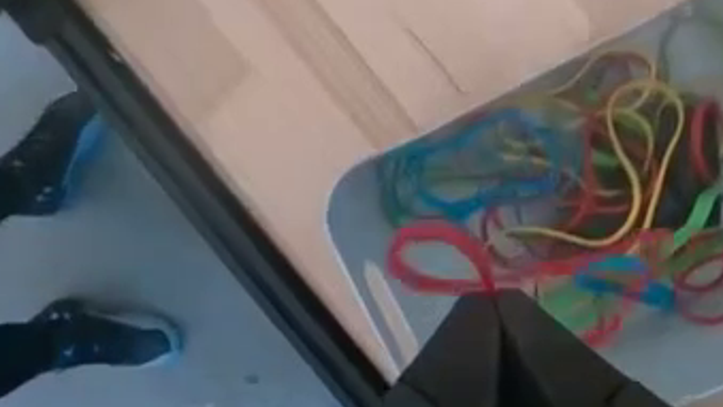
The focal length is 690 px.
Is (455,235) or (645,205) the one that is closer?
(645,205)

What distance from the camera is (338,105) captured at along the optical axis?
0.345 m

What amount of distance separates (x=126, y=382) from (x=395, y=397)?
1241mm

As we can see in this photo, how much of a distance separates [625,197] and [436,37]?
0.379 feet

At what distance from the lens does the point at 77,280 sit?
119.2 centimetres

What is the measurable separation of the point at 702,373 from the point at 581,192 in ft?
0.294

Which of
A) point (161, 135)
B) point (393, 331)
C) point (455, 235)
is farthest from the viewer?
point (161, 135)

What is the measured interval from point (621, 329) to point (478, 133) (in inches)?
4.60

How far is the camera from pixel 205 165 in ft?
1.214

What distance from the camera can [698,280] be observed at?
0.318 metres

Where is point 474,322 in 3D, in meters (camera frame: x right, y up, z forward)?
(0.014, -0.014, 0.083)

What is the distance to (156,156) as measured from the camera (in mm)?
368

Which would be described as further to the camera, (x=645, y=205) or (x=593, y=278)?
(x=593, y=278)

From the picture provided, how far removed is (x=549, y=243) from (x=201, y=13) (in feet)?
0.670

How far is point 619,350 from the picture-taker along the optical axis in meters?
0.313

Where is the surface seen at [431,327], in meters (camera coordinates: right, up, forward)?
(0.034, -0.059, 0.328)

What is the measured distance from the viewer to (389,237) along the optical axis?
0.330 meters

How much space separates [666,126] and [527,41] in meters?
0.075

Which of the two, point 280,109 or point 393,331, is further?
point 280,109

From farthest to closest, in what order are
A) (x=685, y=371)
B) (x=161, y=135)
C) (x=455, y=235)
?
(x=161, y=135) → (x=455, y=235) → (x=685, y=371)

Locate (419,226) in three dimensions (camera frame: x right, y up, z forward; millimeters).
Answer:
(29, -11, 340)

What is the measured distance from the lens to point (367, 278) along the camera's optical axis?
304mm

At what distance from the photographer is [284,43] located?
345 millimetres
